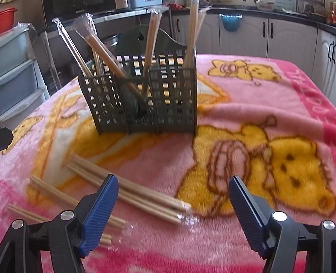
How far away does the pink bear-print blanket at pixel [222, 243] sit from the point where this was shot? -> 15.1 centimetres
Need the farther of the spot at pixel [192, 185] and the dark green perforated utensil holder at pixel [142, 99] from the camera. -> the dark green perforated utensil holder at pixel [142, 99]
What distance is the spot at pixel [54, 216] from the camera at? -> 19.0 centimetres
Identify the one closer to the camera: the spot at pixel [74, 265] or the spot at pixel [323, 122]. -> the spot at pixel [74, 265]
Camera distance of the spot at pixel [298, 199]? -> 16.7 centimetres
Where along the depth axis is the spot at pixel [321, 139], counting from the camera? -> 22.8 centimetres
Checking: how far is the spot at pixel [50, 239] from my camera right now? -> 5.6 centimetres
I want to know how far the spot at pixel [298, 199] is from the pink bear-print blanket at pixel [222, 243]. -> 10.5 centimetres
